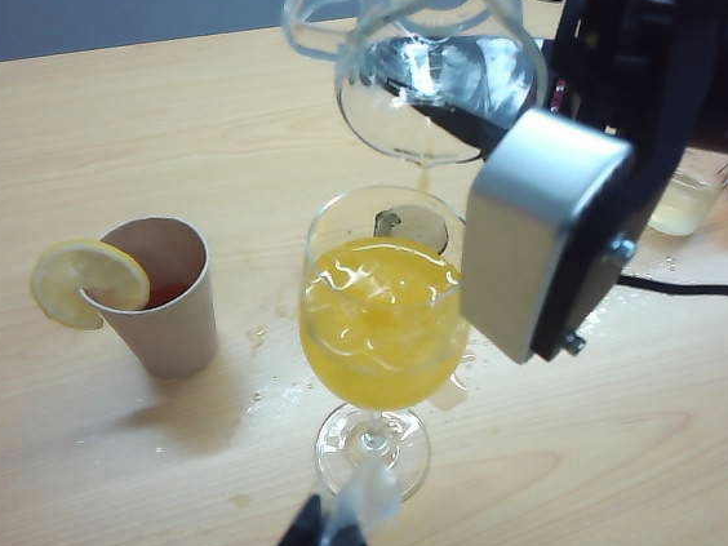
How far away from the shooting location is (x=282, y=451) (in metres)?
0.376

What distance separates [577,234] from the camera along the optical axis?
10.6 cm

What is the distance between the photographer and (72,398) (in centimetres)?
39.7

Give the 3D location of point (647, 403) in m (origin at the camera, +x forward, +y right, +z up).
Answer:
(0.402, 0.197, -0.091)

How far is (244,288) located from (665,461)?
0.321 metres

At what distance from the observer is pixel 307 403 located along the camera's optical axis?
15.63 inches

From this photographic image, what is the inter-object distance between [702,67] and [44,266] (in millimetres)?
324

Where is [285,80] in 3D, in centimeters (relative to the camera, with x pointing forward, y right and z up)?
(63.7, -8.3, 20.6)

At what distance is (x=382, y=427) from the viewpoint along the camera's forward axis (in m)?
0.383

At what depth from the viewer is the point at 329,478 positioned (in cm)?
36.4

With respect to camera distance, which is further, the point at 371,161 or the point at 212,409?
the point at 371,161

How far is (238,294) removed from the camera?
17.88 inches

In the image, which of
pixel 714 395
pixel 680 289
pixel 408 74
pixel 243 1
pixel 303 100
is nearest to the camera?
pixel 408 74

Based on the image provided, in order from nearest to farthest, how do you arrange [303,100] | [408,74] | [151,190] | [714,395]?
[408,74] → [714,395] → [151,190] → [303,100]

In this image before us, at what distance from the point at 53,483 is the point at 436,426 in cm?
23.9

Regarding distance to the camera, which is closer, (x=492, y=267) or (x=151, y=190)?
(x=492, y=267)

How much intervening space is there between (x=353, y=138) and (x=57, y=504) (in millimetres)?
390

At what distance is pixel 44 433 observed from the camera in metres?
0.381

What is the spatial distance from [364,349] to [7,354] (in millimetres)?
309

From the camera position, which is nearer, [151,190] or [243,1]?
[151,190]

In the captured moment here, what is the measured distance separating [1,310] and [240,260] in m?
0.174

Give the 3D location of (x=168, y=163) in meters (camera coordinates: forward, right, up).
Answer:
(0.549, -0.179, 0.101)

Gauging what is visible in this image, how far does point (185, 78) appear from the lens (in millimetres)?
635
